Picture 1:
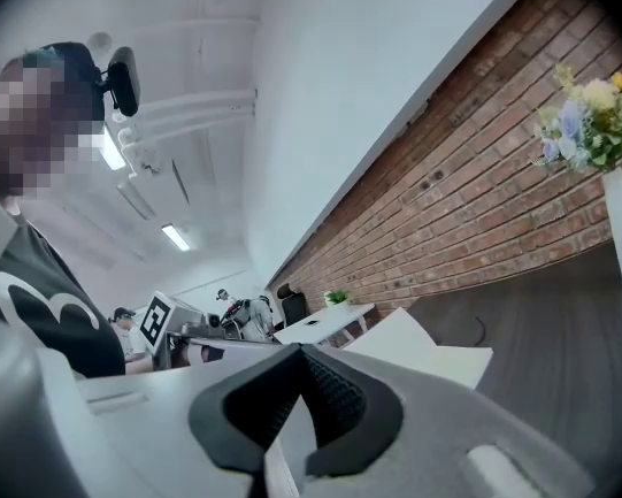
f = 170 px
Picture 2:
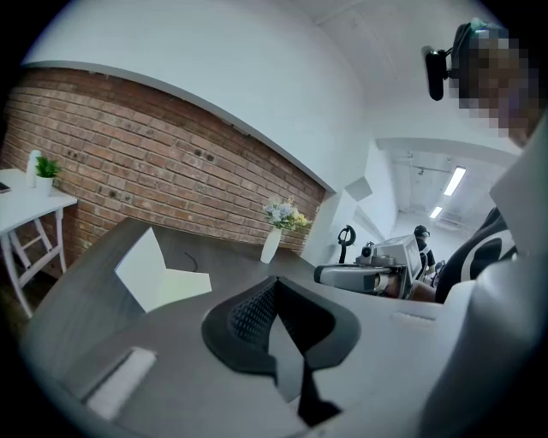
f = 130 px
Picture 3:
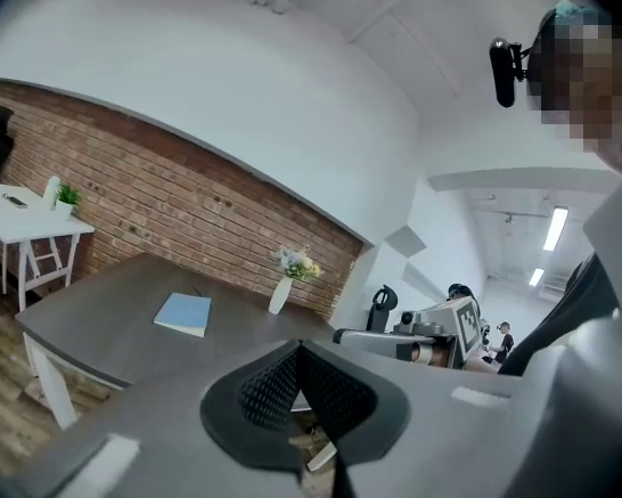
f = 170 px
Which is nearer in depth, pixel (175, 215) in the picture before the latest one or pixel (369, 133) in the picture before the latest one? pixel (175, 215) in the picture before the latest one
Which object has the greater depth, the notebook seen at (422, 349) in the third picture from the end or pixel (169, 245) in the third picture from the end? pixel (169, 245) in the third picture from the end
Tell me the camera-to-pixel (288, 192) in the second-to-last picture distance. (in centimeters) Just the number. 99.0
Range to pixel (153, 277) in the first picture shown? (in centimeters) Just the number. 363.6
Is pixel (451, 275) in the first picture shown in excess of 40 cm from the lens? yes
